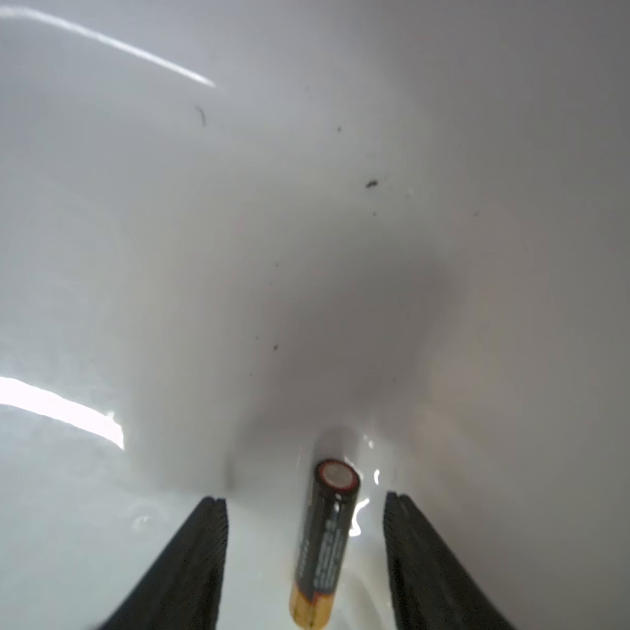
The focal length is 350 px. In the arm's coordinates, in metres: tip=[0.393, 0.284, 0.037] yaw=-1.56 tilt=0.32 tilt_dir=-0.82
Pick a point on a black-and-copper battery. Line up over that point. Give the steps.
Black-and-copper battery: pixel (333, 491)
Spot straight below the gripper: (299, 481)
Offset right in the picture: about 0.008 m
Offset up in the picture: about 0.002 m
Picture right, in the arm's axes = (cos(yaw), sin(yaw)) = (cos(-1.56), sin(-1.56)) = (0.011, -1.000)
Picture up, in the arm's axes = (-sin(yaw), cos(yaw)) = (1.000, 0.011)
Move = offset right * picture right + offset up * picture up = 0.008 * (0.011, -1.000) + 0.002 * (1.000, 0.011) = (0.002, -0.008) m
Goal = tip + move = (0.393, 0.284) + (0.002, -0.008) = (0.395, 0.276) m
Distance to move = sqrt(0.002^2 + (-0.008)^2) = 0.008 m
Lined up before moving (within 0.02 m)? 0.008 < 0.02, so yes
